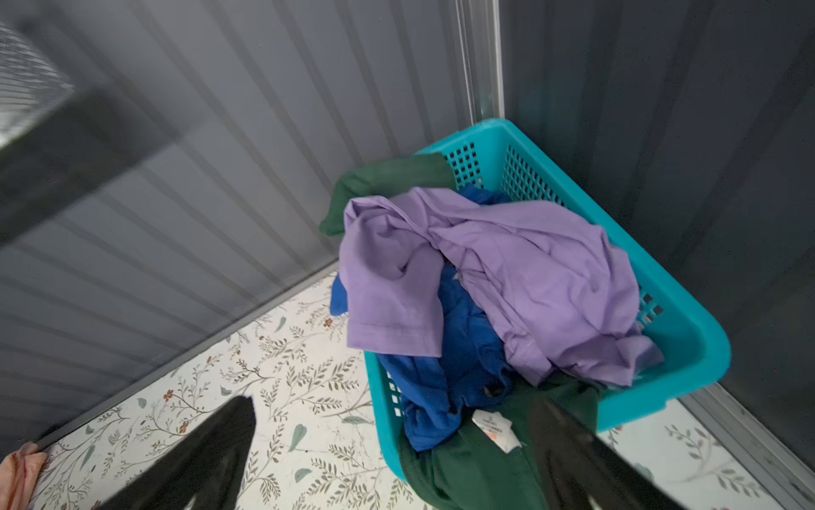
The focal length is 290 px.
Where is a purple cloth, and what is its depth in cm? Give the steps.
Location: (547, 277)
Edge pixels: (340, 269), (638, 304)
Apparent size = √((638 - 340)² + (304 - 269)²) = 300 px
Physical size ≈ 25.8 cm
Distance = focal length · physical size / apparent size = 290 · 25.8 / 300 = 24.9 cm
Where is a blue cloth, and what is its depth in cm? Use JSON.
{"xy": [462, 379], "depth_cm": 26.3}
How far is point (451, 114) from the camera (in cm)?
42.5
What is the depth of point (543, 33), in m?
0.280
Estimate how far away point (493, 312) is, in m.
0.273
